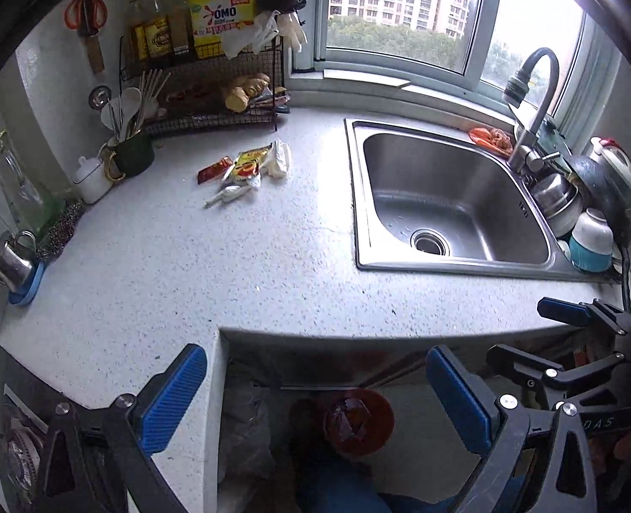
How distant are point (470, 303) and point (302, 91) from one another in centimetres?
55.7

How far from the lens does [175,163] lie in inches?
16.41

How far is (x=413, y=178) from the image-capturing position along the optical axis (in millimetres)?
589

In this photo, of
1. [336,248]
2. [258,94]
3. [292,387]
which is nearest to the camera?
[336,248]

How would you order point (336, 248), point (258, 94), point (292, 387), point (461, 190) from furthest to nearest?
1. point (292, 387)
2. point (461, 190)
3. point (258, 94)
4. point (336, 248)

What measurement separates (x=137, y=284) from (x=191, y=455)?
21.2cm

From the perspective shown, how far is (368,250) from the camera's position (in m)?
0.306

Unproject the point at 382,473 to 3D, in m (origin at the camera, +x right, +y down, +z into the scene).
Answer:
(0.247, 0.783, 0.674)

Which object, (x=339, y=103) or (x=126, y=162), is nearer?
(x=126, y=162)

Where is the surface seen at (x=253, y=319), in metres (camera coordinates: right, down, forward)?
(-0.064, 0.064, 0.255)

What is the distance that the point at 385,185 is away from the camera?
2.002 feet

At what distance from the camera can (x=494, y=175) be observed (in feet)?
1.678

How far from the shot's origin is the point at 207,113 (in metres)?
0.448

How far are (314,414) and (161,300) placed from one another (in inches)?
29.57

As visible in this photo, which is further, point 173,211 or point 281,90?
point 281,90

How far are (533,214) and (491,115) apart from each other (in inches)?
12.48

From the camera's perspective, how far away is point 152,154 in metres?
0.414

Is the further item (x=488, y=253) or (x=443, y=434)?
(x=443, y=434)

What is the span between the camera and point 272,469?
0.586 meters

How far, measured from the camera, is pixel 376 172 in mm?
573

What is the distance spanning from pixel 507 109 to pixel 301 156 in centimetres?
68.2

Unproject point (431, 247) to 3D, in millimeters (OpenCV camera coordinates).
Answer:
(263, -23, 548)

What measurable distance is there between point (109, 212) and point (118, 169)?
0.096 meters
